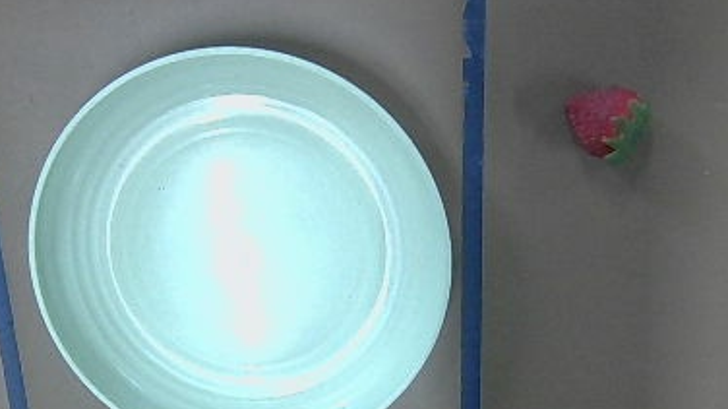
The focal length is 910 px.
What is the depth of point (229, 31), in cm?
40.9
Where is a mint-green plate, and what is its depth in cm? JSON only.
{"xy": [242, 249], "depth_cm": 43.4}
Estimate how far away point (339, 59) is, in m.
0.410
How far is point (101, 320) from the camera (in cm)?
44.3
